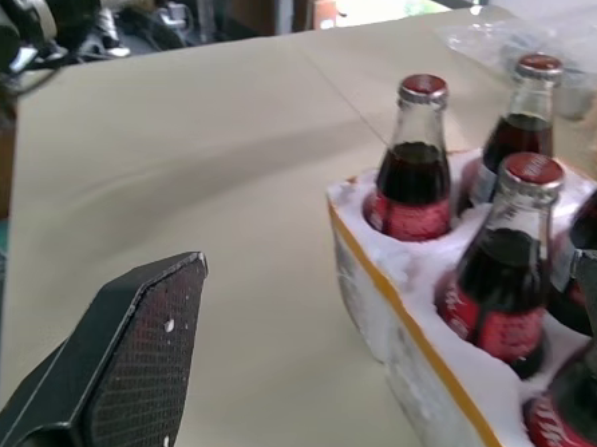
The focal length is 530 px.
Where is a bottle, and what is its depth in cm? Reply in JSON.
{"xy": [491, 300], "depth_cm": 23.8}
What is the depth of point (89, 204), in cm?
52.2
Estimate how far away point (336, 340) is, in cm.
38.3
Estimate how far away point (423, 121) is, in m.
0.281
